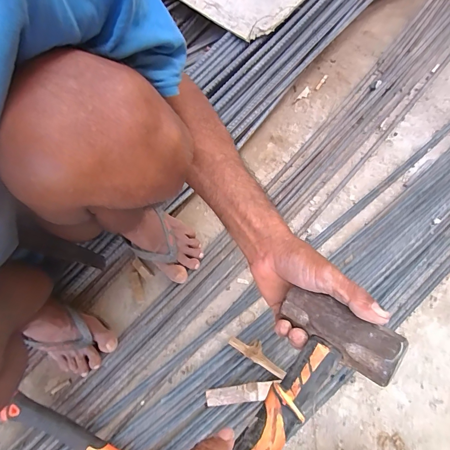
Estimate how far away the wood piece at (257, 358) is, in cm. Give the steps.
Endpoints: (230, 337), (285, 374)
Real size ≈ 11.4 cm
Size in the image = √((285 − 230)² + (374 − 337)²) = 66 px
Focal length ≈ 320 px
Distance = focal length × real size ÷ size in the image = 320 × 11.4 ÷ 66 = 55.3 cm
